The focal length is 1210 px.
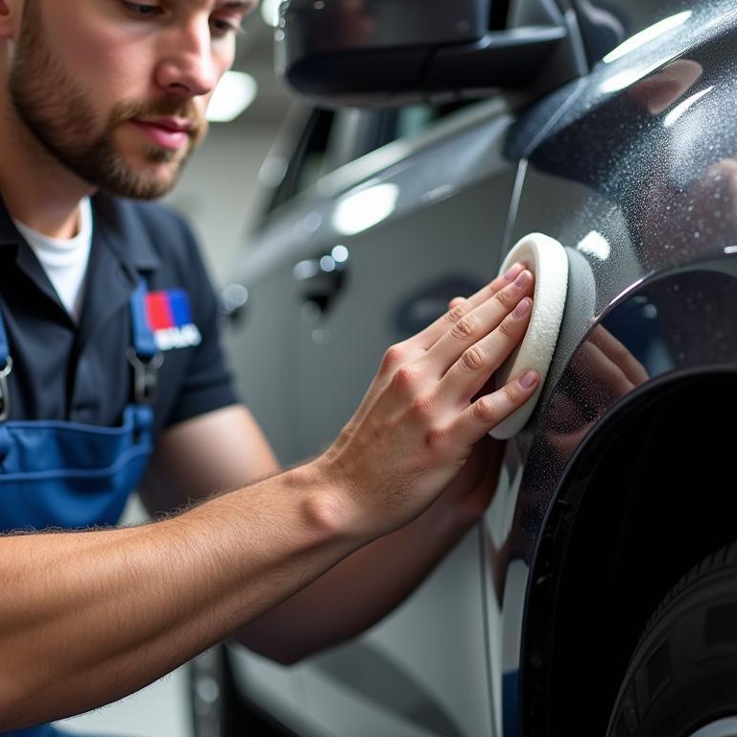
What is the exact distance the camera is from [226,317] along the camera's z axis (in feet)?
7.36

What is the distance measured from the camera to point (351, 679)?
145 cm

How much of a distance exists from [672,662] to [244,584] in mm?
321

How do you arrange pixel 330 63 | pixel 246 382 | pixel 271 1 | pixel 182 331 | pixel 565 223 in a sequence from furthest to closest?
pixel 271 1 → pixel 246 382 → pixel 182 331 → pixel 330 63 → pixel 565 223

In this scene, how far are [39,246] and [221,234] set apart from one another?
996 centimetres

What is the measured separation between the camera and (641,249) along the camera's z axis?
729mm

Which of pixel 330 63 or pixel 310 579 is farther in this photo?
pixel 330 63

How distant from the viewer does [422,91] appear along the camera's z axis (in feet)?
3.68

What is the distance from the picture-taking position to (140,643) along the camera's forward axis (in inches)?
33.8

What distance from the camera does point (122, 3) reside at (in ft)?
3.74

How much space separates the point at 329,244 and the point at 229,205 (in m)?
9.70

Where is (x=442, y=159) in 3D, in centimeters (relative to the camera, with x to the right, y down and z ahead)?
(8, -22, 127)

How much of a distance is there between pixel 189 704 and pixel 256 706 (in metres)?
0.53

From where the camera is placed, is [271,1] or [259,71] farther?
[259,71]

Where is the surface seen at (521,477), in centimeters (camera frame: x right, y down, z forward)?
(11, 8, 88)

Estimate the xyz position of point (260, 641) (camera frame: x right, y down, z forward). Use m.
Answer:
(-0.12, 0.30, 1.34)

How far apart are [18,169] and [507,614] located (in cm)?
69

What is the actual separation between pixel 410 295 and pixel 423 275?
36mm

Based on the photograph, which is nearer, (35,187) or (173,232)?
(35,187)

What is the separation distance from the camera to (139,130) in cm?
118

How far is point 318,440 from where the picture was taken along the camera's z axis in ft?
5.11

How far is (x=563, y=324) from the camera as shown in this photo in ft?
2.75

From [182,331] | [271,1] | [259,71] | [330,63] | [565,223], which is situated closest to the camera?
[565,223]
